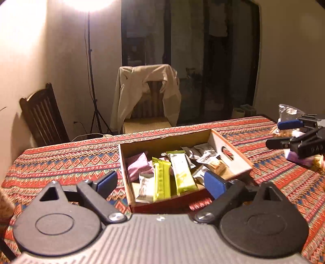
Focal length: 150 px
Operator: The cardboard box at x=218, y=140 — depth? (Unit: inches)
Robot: ~19in
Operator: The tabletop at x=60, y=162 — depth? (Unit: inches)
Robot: ~18in
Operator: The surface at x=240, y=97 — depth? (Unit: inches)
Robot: ~95in
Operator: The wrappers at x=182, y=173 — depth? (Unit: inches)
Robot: ~16in
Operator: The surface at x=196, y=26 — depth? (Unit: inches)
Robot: ~66in
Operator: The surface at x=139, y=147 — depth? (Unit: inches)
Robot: ~18in
